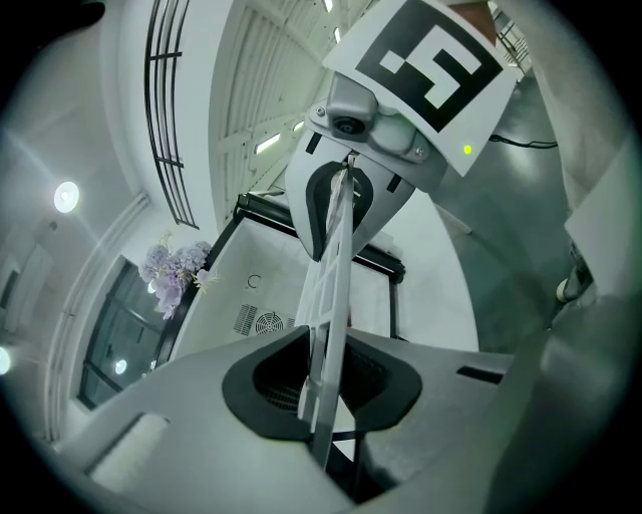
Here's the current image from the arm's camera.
Prompt: Which is closer to the camera if you compare the surface at 266,165 and the surface at 425,260? Tell me briefly.
Response: The surface at 425,260, by the look of it.

Prompt: Can you tell me whether the surface at 241,267 or the surface at 262,149 is closer to the camera? Tell me briefly.
Response: Looks like the surface at 241,267.

Prompt: What's the z-distance of the surface at 430,241 from the camera? Tell me briefly.
Response: Around 0.361 m.

Prompt: how far away is the surface at 370,219 from the camera in this shot
Tell me briefly.
Response: Somewhere near 0.116 m.

Prompt: Give me the depth of the surface at 267,276. Tell me briefly.
Response: That's 0.489 m.

Prompt: What's the 3D distance the surface at 370,219 to the surface at 430,241? Tell me briefly.
Response: They're about 0.359 m apart.

